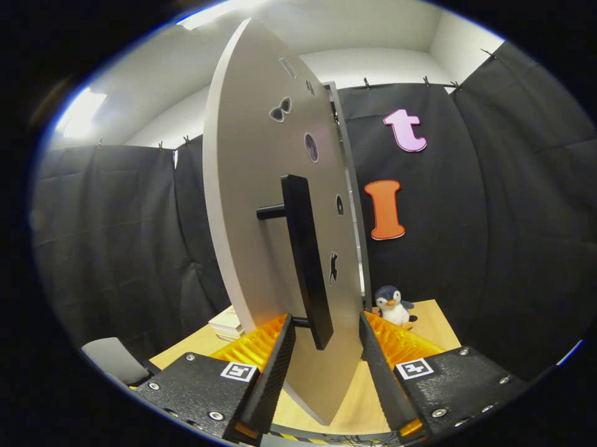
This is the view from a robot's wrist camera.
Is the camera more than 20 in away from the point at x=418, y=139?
Yes

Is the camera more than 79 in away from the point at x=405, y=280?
No

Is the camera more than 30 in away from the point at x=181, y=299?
Yes

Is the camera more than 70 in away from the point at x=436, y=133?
No

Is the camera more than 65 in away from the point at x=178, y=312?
No

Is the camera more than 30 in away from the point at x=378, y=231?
Yes

